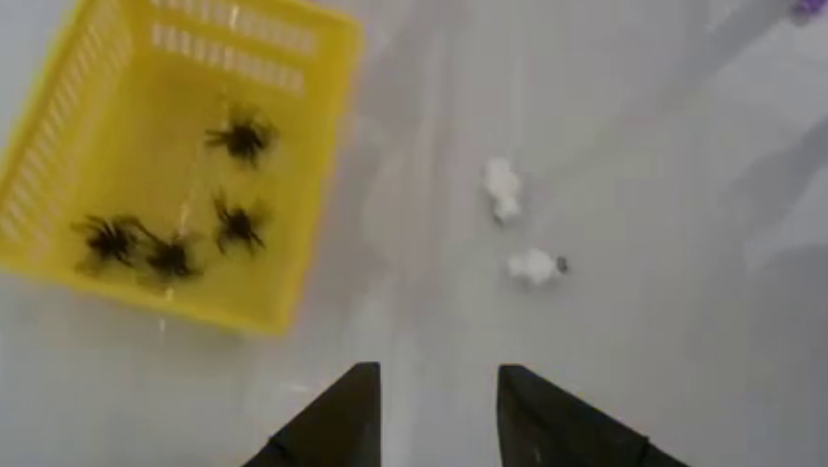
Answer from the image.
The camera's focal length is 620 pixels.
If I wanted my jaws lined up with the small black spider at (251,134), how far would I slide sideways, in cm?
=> left 7.7 cm
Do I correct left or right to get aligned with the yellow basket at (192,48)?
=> left
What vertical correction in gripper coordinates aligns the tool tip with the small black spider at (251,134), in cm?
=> up 2.1 cm
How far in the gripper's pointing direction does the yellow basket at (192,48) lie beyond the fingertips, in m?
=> ~0.222 m
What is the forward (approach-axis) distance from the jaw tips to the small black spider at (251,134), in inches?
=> ~8.4 in
